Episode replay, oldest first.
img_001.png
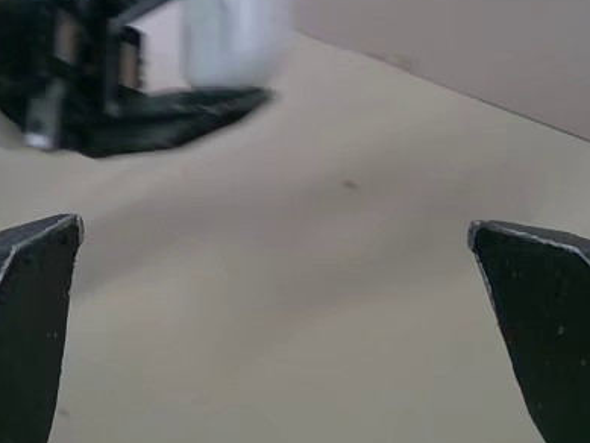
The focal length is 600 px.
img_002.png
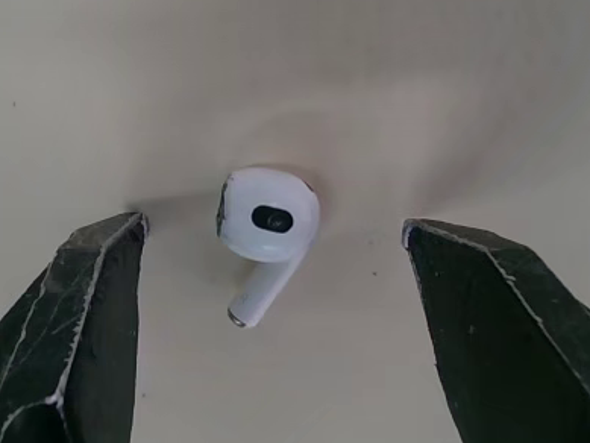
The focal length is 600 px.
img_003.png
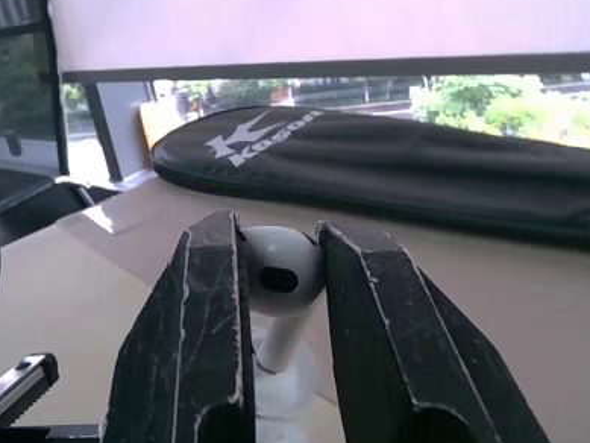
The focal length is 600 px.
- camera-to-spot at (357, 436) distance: 7.7 cm.
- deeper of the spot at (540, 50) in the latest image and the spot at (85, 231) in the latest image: The spot at (540, 50) in the latest image.
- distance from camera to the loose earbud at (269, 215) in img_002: 10.2 cm.
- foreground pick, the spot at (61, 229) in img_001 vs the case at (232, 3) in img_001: The spot at (61, 229) in img_001.
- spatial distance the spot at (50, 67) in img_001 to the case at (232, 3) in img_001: 7.2 cm.
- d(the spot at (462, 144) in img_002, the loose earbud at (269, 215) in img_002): 3.5 cm.
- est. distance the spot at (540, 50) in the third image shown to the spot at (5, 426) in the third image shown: 75.5 cm.
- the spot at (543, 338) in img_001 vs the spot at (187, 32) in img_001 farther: The spot at (187, 32) in img_001.
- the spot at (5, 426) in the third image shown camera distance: 19.3 cm.
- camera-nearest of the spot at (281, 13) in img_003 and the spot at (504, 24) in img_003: The spot at (504, 24) in img_003.
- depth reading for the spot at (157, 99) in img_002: 9.6 cm.
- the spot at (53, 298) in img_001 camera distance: 8.7 cm.
